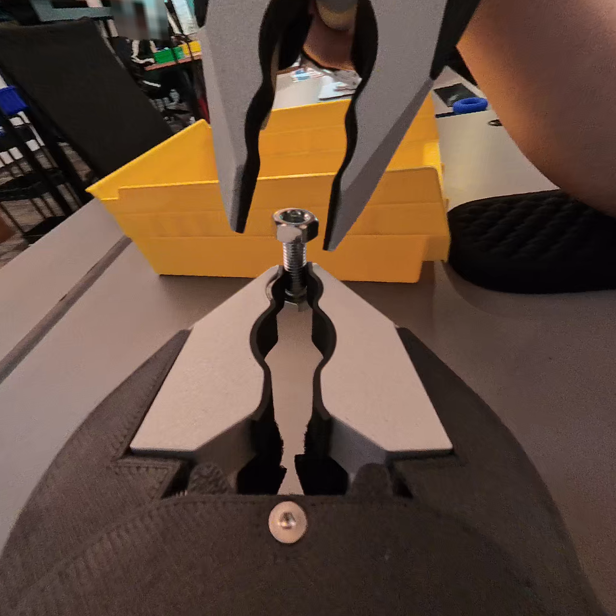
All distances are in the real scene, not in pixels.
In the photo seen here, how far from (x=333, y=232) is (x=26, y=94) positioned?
879mm

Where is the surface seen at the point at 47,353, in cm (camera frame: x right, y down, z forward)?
(-22.9, 4.0, 27.9)

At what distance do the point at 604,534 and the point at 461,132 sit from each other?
21.20 inches

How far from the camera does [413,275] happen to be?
262mm

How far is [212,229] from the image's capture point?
273 mm

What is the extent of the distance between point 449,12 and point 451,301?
18.8cm

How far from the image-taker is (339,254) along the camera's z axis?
26.4 cm

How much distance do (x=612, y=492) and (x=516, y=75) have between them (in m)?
0.23

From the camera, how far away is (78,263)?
39.4 cm

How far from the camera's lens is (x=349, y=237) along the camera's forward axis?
0.25 metres

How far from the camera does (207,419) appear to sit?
7.0 cm

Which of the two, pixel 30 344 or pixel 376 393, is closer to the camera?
pixel 376 393

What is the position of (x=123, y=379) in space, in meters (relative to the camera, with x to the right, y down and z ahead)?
(-0.141, 0.054, 0.245)

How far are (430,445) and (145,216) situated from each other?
290mm

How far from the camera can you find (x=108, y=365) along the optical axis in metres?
0.26

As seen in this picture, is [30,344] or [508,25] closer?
[508,25]

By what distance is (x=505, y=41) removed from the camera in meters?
0.19

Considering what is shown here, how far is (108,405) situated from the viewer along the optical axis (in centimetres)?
7.3

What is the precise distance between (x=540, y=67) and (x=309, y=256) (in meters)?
0.19

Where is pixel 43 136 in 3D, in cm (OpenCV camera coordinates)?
(-165.4, -107.3, 193.6)

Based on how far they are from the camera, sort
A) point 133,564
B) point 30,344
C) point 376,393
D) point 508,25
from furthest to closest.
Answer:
point 30,344
point 508,25
point 376,393
point 133,564

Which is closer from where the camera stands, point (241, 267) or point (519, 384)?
point (519, 384)

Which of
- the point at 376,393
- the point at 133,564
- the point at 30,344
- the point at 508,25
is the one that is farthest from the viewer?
the point at 30,344
